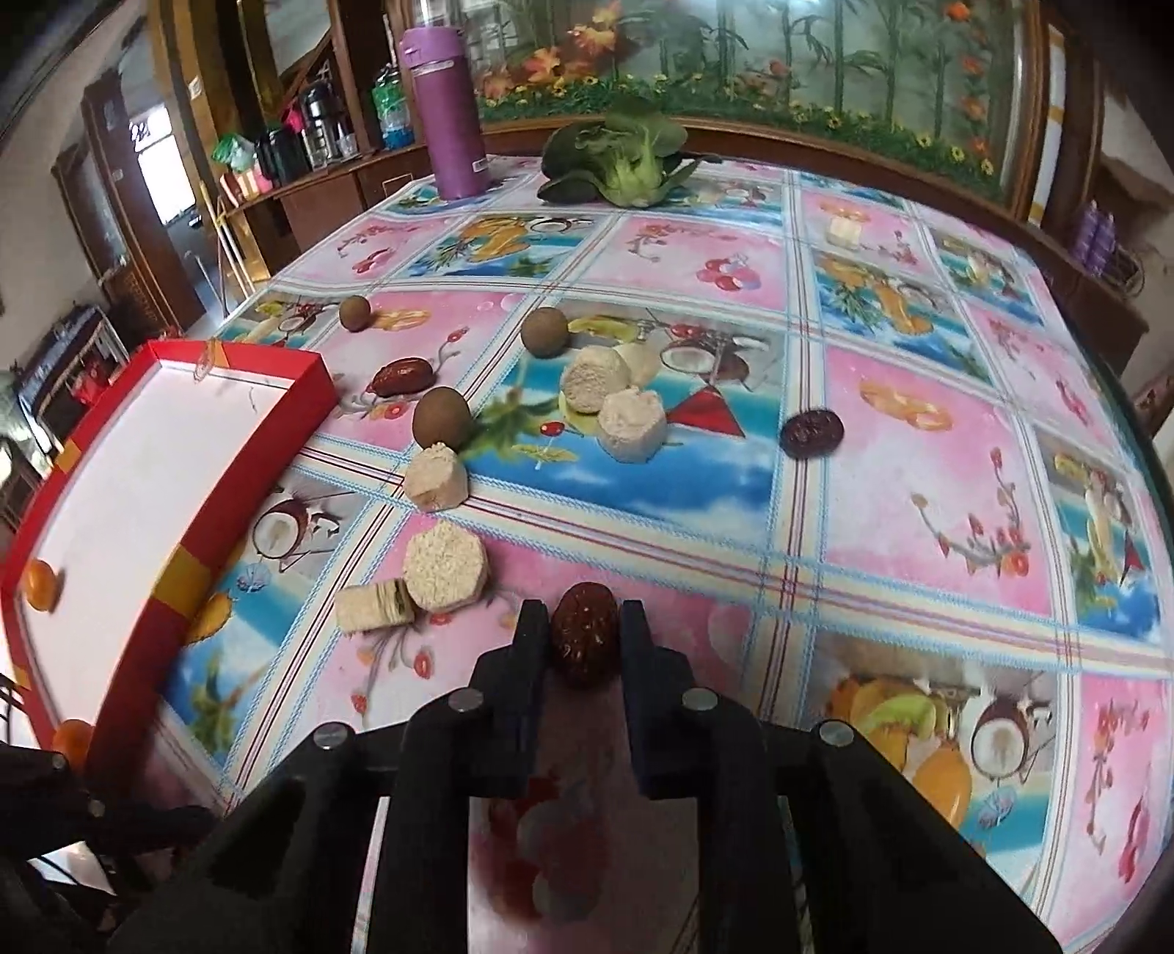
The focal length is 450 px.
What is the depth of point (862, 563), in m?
0.132
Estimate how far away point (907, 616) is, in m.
0.118
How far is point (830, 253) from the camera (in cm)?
27.1
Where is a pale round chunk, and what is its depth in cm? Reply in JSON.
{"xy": [596, 372], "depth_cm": 16.5}
